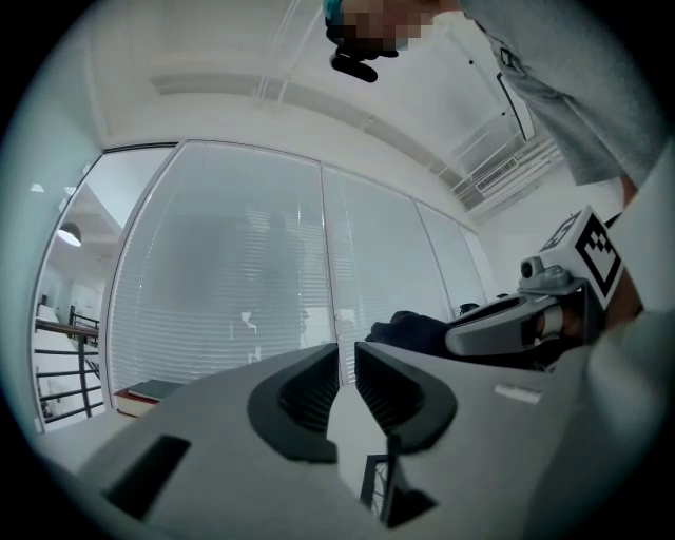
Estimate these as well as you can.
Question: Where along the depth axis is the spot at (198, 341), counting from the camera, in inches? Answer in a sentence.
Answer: In this image, the depth of the spot at (198, 341) is roughly 18.5 in.

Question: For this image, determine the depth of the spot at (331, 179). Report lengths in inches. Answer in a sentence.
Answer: The distance between the lens and the spot at (331, 179) is 43.6 in.

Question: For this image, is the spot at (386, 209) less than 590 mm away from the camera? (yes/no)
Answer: No

